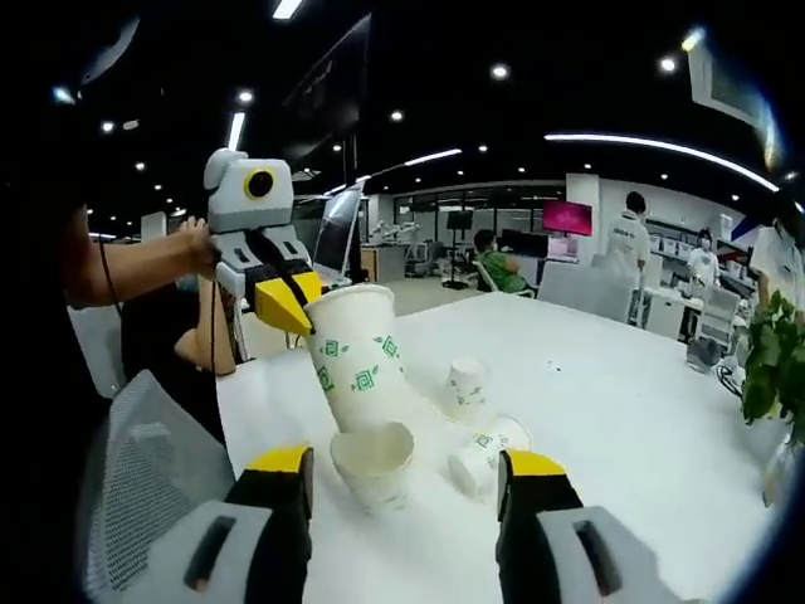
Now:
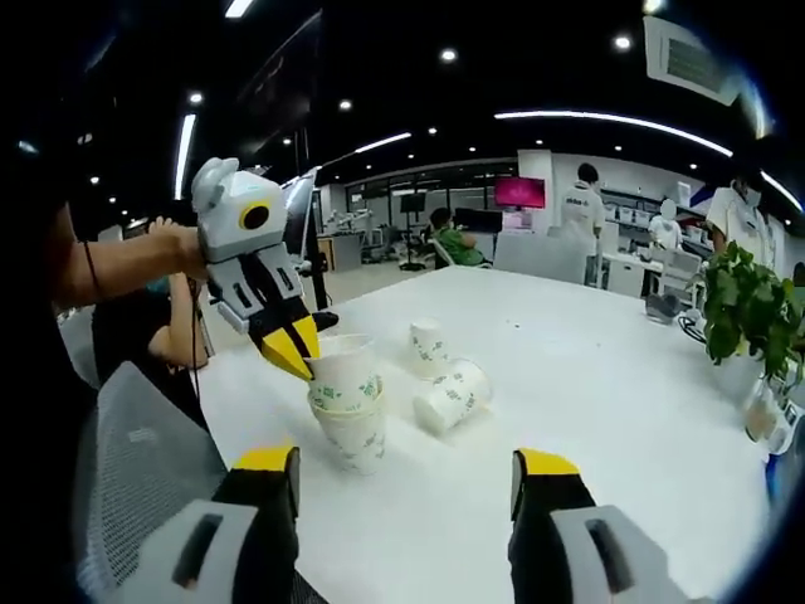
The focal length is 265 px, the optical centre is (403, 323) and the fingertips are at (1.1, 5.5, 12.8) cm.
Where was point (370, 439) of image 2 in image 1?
[393, 483]
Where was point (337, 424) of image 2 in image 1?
[361, 470]
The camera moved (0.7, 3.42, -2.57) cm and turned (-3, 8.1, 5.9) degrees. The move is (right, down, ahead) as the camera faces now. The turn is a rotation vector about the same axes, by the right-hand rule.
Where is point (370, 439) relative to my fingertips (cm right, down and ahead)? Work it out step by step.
In image 1: (393, 483)
Lens distortion: too large to triangulate
Depth ≈ 22.8 cm
Right of the camera ≈ -3.1 cm
Down from the camera ≈ 10.8 cm
From the fingertips = (right, down, depth) − fingertips = (-3.1, 10.8, 22.8) − (1.1, 5.5, 12.8) = (-4.2, 5.3, 10.0) cm
Between the fingers? no
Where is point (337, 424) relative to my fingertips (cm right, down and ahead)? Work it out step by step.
In image 1: (361, 470)
Lens distortion: too large to triangulate
Depth ≈ 21.2 cm
Right of the camera ≈ -5.7 cm
Down from the camera ≈ 8.7 cm
From the fingertips = (right, down, depth) − fingertips = (-5.7, 8.7, 21.2) − (1.1, 5.5, 12.8) = (-6.8, 3.2, 8.4) cm
Between the fingers? no
